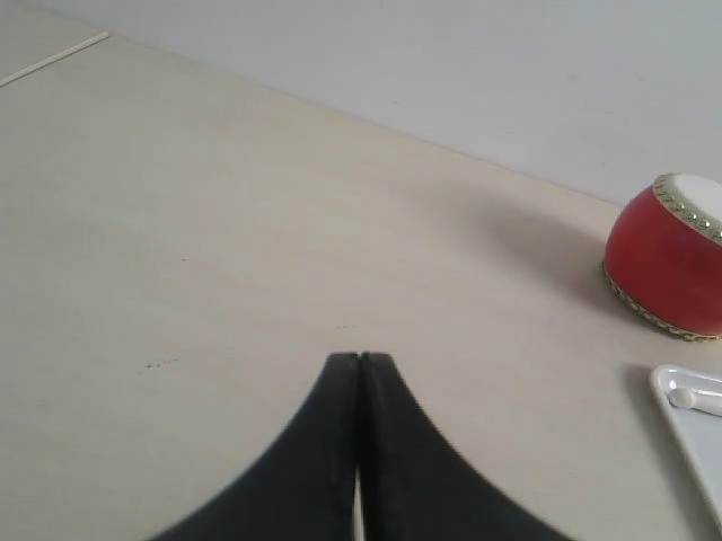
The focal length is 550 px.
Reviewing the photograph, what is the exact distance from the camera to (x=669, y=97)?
596 mm

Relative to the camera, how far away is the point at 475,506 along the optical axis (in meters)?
0.066

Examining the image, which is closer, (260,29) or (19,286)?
(19,286)

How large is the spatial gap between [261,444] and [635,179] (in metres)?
0.552

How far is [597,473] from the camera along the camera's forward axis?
0.344 m

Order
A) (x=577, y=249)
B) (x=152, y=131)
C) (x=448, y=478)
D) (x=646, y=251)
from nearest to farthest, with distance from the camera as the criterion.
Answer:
(x=448, y=478) < (x=646, y=251) < (x=152, y=131) < (x=577, y=249)

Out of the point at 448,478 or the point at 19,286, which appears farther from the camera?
the point at 19,286

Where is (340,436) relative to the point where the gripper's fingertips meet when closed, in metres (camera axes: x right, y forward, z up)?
(-0.005, -0.037, 0.003)

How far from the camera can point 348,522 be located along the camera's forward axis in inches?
2.40

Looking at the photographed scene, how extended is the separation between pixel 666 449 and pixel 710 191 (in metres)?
0.235

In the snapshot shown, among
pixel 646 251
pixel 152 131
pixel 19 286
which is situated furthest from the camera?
pixel 152 131

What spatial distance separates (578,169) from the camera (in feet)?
2.164

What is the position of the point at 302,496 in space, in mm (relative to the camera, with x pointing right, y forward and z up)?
(-7, 67, -30)

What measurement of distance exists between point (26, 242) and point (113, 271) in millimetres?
58

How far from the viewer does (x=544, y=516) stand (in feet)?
1.016

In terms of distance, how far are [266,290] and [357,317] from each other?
0.066 m

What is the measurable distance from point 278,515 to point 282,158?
49.8cm

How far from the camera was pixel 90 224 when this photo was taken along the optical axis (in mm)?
391

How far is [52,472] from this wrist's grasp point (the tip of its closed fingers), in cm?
20.8

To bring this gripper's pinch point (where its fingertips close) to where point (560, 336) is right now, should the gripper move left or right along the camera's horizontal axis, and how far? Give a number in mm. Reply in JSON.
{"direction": "right", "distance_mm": 157}

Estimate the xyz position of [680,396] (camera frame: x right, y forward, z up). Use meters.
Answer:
(0.234, 0.409, -0.110)

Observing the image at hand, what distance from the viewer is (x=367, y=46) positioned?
0.613m

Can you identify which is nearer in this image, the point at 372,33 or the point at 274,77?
the point at 372,33

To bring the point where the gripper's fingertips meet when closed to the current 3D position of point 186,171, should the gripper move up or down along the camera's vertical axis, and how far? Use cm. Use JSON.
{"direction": "up", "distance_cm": 9.5}

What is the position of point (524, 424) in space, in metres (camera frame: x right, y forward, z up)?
(0.106, 0.358, -0.115)

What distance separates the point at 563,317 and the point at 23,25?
62.9 cm

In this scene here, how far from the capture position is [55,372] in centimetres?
29.5
